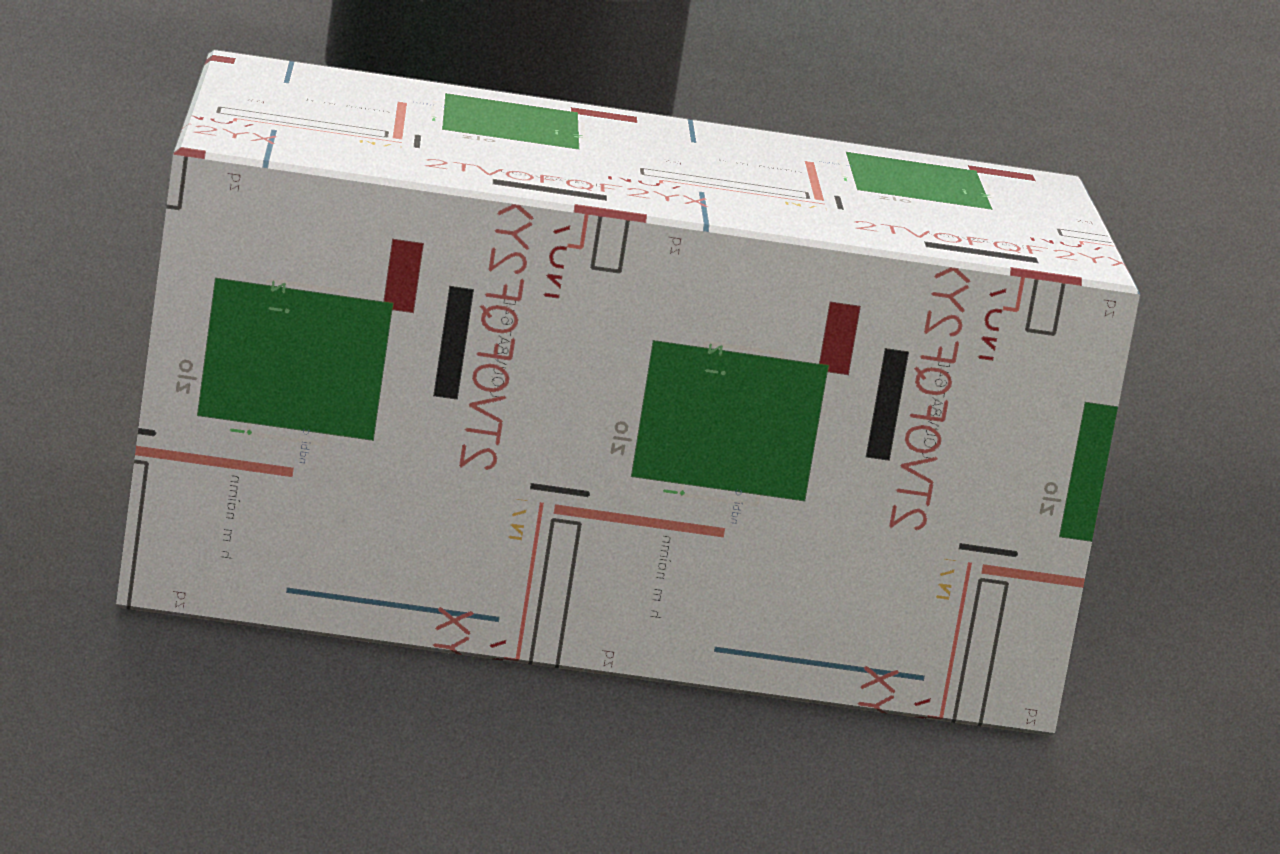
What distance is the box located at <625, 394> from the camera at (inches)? 22.4
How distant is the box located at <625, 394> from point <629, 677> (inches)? 1.6
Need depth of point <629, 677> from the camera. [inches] 22.9
